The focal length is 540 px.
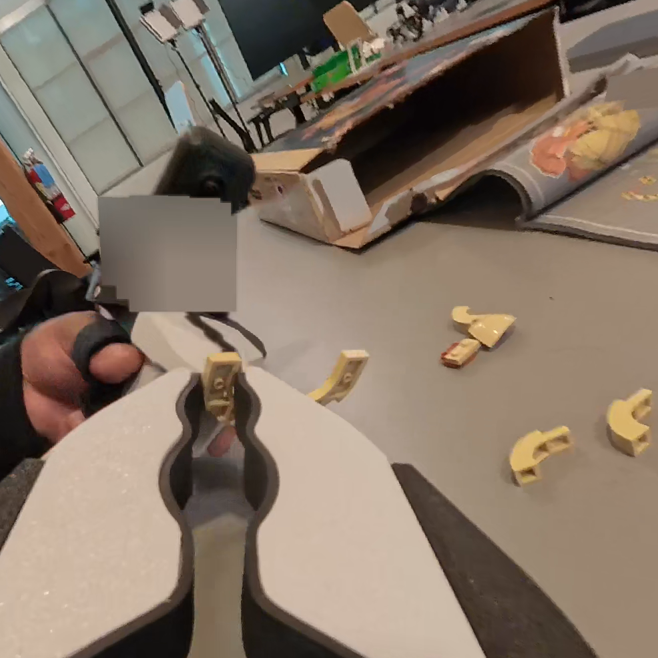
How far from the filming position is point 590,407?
231 millimetres

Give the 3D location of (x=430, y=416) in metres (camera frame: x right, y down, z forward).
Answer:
(0.044, 0.044, 0.263)

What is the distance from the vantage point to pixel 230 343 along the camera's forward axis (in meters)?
0.24

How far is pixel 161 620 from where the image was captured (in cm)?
6.0

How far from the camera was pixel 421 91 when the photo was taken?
0.76 meters

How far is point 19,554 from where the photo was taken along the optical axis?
65 millimetres

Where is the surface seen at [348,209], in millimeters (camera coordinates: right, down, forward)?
(8, -101, 525)

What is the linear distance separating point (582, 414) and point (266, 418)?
0.17 meters

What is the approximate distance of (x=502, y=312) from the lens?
0.32 m

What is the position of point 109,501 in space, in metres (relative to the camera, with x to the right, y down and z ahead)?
(-0.035, 0.028, 0.077)

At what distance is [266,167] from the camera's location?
0.62m

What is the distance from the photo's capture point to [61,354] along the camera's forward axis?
26.9 centimetres

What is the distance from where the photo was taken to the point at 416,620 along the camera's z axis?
67 mm
